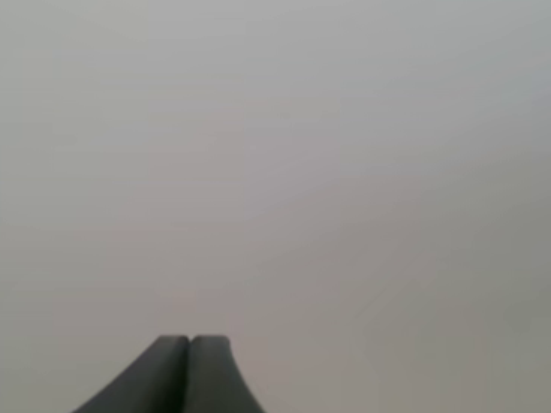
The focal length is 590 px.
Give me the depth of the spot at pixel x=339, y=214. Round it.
~42 centimetres.
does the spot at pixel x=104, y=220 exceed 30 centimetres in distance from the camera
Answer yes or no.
Yes.
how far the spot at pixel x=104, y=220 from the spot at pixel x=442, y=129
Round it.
~25 centimetres.
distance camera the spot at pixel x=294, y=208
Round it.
~42 centimetres.
